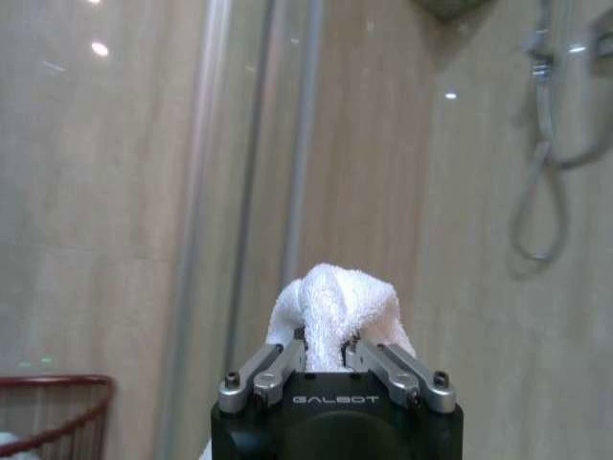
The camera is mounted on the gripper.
camera to the point at 2,210 distance pls
[centimetres] about 55.0 cm
